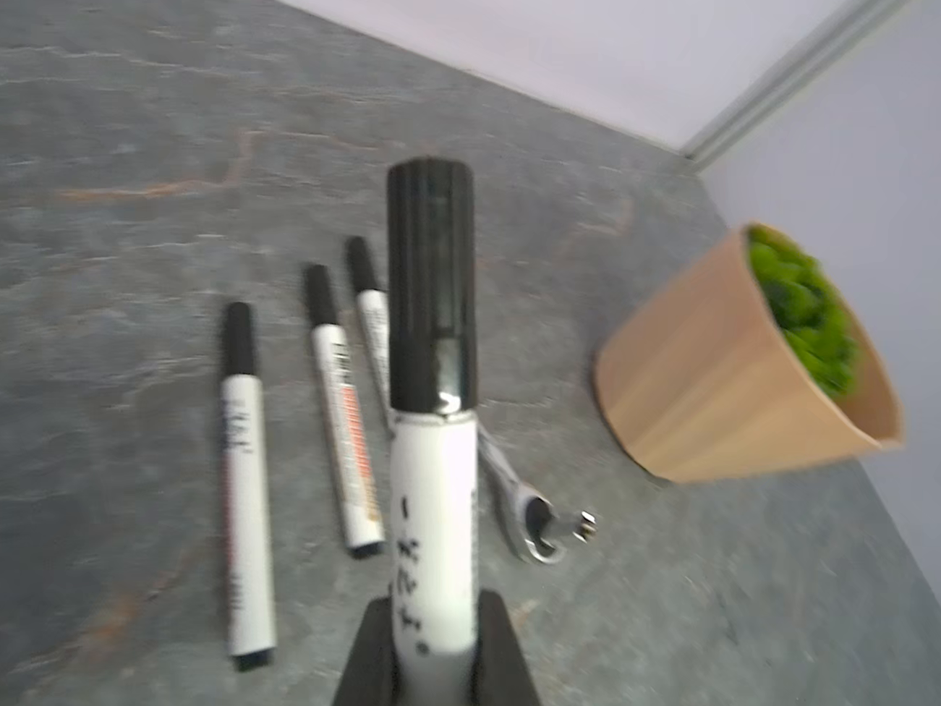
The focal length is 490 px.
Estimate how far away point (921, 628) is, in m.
0.437
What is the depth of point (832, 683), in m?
0.339
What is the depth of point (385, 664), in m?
0.065
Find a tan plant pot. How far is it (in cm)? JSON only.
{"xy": [714, 405], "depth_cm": 26.8}
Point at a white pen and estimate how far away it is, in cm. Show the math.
Pixel: (362, 523)
Edge pixels: (319, 265), (368, 556)
Size in the image = √((368 − 319)² + (556 − 265)²) = 295 px
Physical size ≈ 13.6 cm
Distance from the camera = focal length × physical size ÷ size in the image = 490 × 13.6 ÷ 295 = 22.6 cm
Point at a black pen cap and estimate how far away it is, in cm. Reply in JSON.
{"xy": [429, 185], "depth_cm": 6.4}
